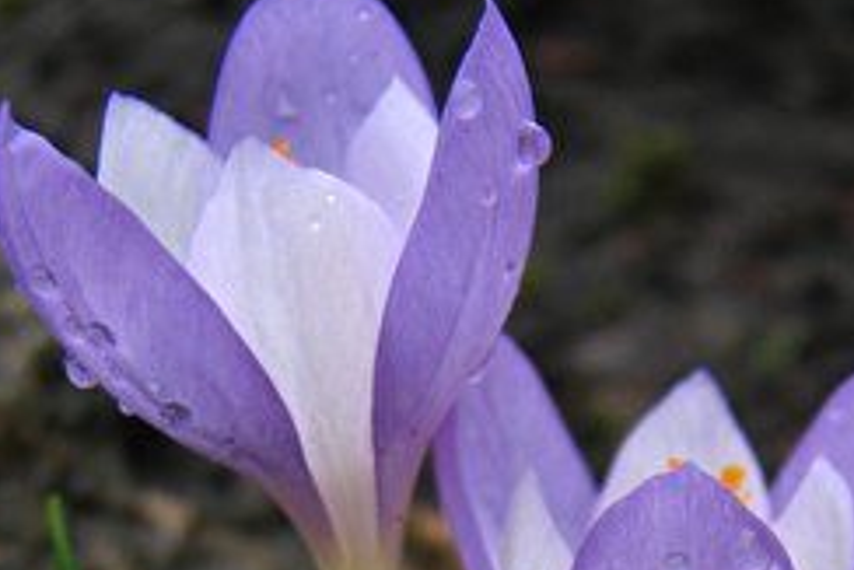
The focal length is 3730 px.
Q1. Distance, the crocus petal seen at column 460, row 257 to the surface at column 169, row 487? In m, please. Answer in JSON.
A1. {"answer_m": 0.136}

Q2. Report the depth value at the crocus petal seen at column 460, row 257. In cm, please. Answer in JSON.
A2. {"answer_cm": 26.9}

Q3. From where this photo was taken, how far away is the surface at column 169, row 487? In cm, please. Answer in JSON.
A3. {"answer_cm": 40.1}

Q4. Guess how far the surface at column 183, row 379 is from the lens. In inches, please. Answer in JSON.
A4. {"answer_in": 10.7}

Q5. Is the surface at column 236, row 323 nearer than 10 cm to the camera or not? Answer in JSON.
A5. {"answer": false}

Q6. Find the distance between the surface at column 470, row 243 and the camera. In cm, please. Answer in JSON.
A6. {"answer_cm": 26.9}

